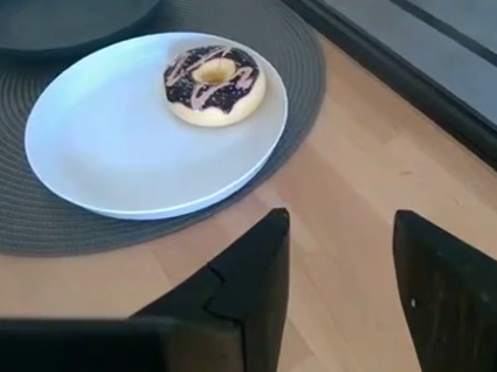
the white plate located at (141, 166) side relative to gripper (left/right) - Left.
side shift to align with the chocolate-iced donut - 8.6 cm left.
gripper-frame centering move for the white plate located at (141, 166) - 13.3 cm left, 6.1 cm down.
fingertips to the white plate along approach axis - 21.1 cm.
